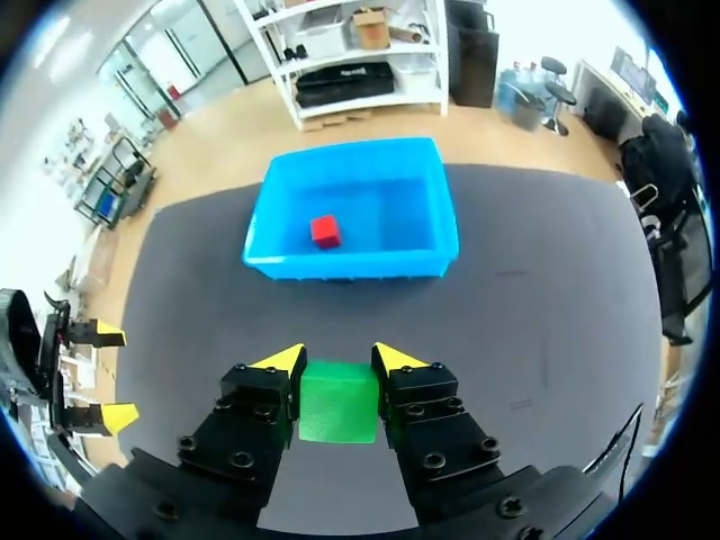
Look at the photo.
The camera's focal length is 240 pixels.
Distance of the dark table seen at (x=540, y=338) relative to the green cube seen at (x=338, y=402)?
A. 16.2 in
B. 10.3 in
B.
How far away does the dark table seen at (x=540, y=338) sit from the point where this was shot?
A. 4.1 in
B. 15.4 in
C. 2.1 in
D. 8.0 in
D.
Compute the depth of the green cube seen at (x=338, y=402) in camera coordinates.
A. 6.5 in
B. 3.4 in
C. 12.4 in
B.
Work out how far the red cube seen at (x=325, y=231) is from the blue plastic box seen at (x=349, y=266).
A. 4.6 in
B. 2.7 in
B.
what is distance between the spot at (x=336, y=275) and the spot at (x=378, y=396)
A. 7.4 in
B. 2.7 in
C. 4.5 in
A.
Identify the one closer to the camera: the red cube seen at (x=325, y=231) or the blue plastic box seen at (x=349, y=266).
A. the blue plastic box
B. the red cube
A.
